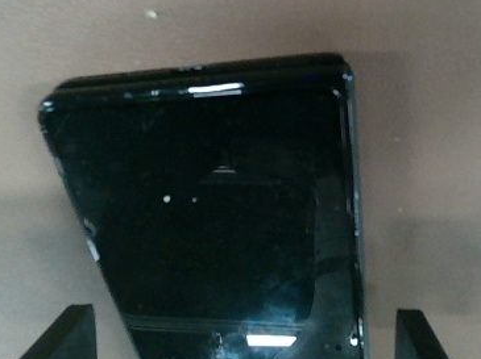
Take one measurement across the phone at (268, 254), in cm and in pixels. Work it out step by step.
Real span ≈ 7.0 cm
Edge pixels: (99, 263), (360, 250)
Span in pixels = √((360 - 99)² + (263 - 250)²) = 261 px
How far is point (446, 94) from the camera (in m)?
0.117
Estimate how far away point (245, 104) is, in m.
0.110
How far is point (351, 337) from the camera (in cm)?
14.8
